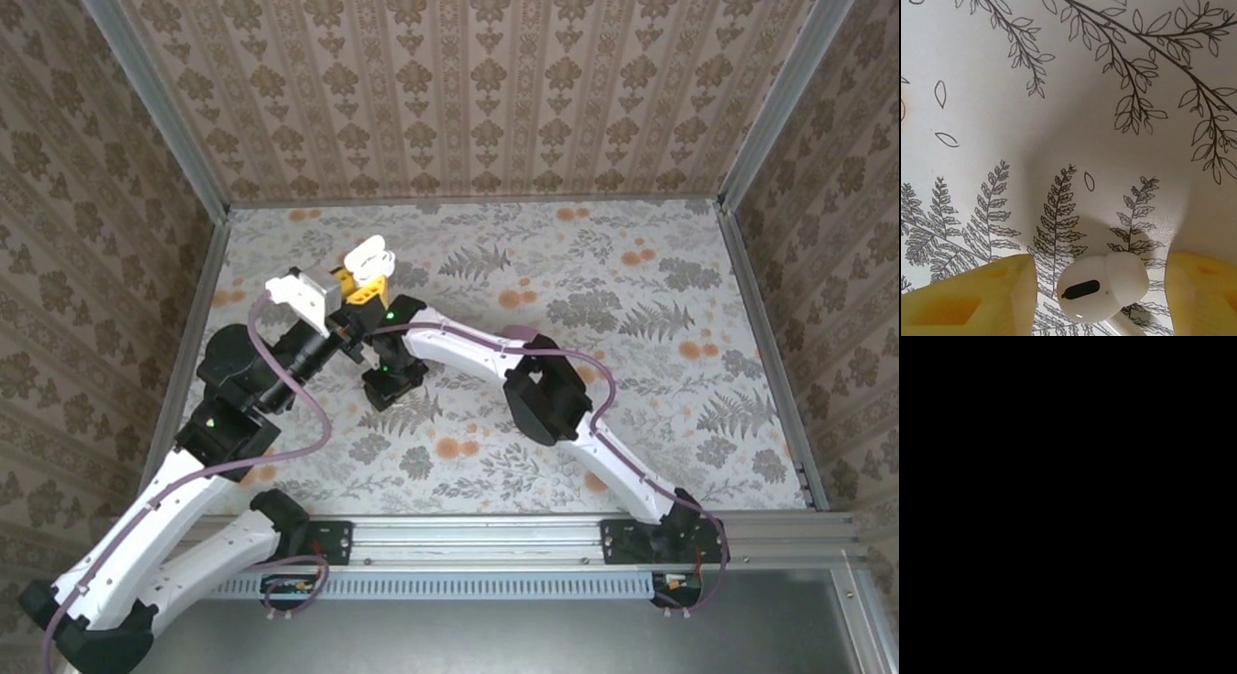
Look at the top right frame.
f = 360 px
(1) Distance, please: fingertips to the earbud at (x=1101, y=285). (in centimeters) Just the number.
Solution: 0.8
